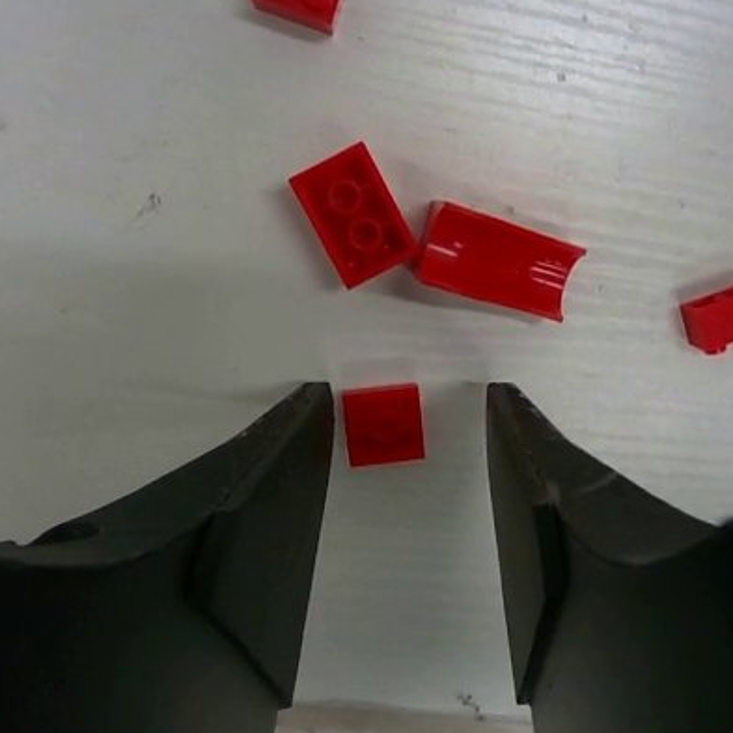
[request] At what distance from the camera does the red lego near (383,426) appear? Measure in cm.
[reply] From where the picture was taken, the red lego near (383,426) is about 15.2 cm away.
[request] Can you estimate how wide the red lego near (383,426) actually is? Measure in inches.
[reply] The breadth of the red lego near (383,426) is about 0.6 in.
